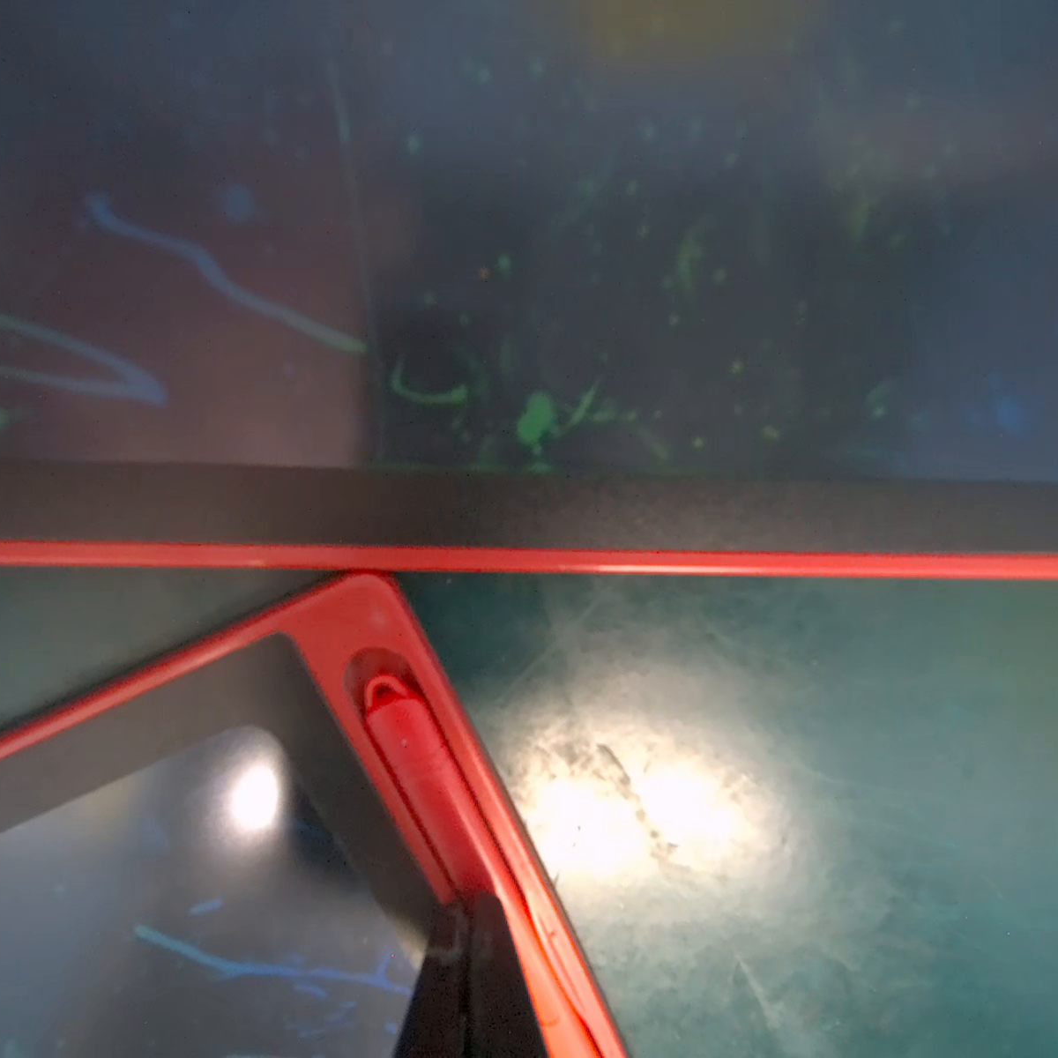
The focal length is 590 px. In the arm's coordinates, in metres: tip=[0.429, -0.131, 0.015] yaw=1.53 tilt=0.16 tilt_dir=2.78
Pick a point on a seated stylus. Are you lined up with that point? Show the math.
Seated stylus: pixel (413, 760)
Going straight down, the gripper lands at: (470, 910)
Error right in the picture ≈ -0.008 m
Error up in the picture ≈ 0.028 m
Picture right, in the arm's axes = (cos(yaw), sin(yaw)) = (cos(1.53), sin(1.53)) = (0.041, 0.999)
Picture up, in the arm's axes = (-sin(yaw), cos(yaw)) = (-0.999, 0.041)
Move = error right × picture right + error up × picture up = -0.008 × (0.041, 0.999) + 0.028 × (-0.999, 0.041) = (-0.028, -0.007) m
Target = tip + move = (0.429, -0.131) + (-0.028, -0.007) = (0.401, -0.138) m
Length of the move = √((-0.028)² + (-0.007)²) = 0.029 m
Lined up (within 0.02 m)? 0.029 ≥ 0.02, so no
